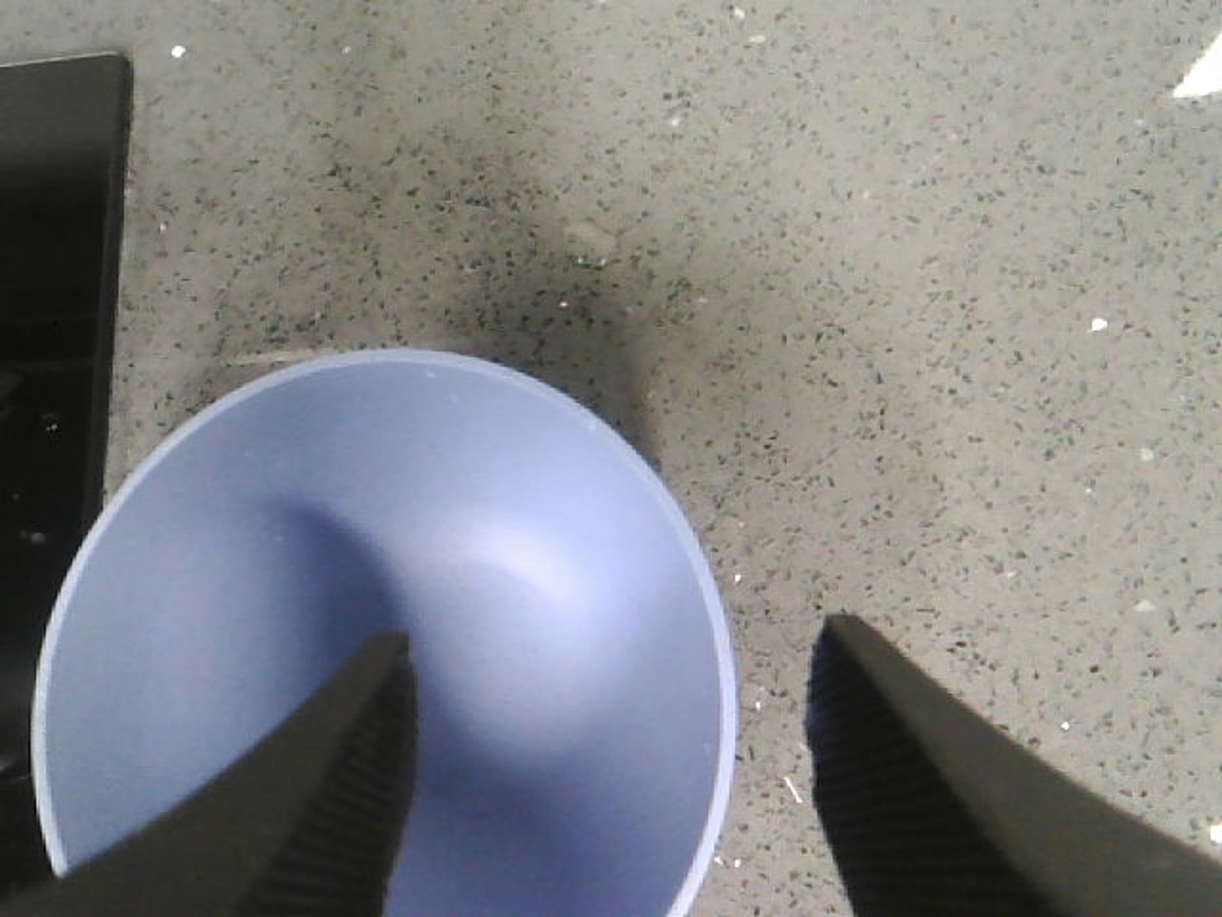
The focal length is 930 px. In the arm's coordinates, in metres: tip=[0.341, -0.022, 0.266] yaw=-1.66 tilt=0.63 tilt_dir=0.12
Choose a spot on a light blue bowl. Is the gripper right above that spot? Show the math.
Light blue bowl: at (430, 495)
Where the gripper would land: (684, 688)
Offset right in the picture ≈ -0.071 m
Offset up in the picture ≈ 0.053 m
Picture right, in the arm's axes = (cos(yaw), sin(yaw)) = (cos(-1.66), sin(-1.66)) = (-0.089, -0.996)
Picture up, in the arm's axes = (-sin(yaw), cos(yaw)) = (0.996, -0.089)
Move = offset right × picture right + offset up × picture up = -0.071 × (-0.089, -0.996) + 0.053 × (0.996, -0.089) = (0.059, 0.066) m
Target = tip + move = (0.341, -0.022) + (0.059, 0.066) = (0.400, 0.044) m
Length of the move = √(0.059² + 0.066²) = 0.089 m
Lined up (within 0.02 m)? 0.089 ≥ 0.02, so no
